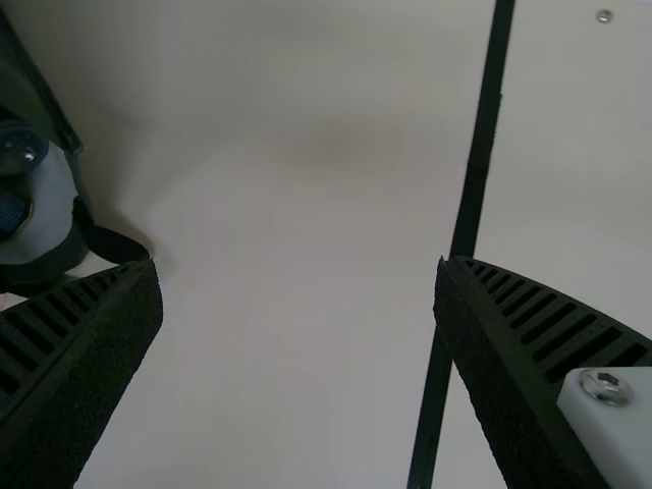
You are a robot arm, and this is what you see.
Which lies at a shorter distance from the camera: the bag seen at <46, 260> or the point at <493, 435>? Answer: That would be the point at <493, 435>.
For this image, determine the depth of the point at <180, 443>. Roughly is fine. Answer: 323 mm from the camera.
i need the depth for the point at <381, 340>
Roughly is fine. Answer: Roughly 325 mm from the viewpoint.
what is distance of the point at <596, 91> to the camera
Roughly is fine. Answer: It's 350 mm away.
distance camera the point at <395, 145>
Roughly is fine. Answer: Close to 357 mm.
